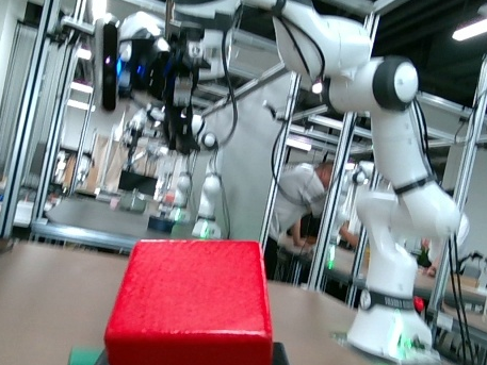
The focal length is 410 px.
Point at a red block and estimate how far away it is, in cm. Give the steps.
Location: (188, 339)
Opposite edges: (104, 336), (271, 336)
Size in the image = 271 - 104 = 167 px
Actual size ~ 4.8 cm
Depth = focal length * actual size / size in the image = 410 * 4.8 / 167 = 11.8 cm
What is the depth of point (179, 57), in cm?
56.3
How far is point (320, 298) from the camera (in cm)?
154.1
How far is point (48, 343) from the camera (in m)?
0.67
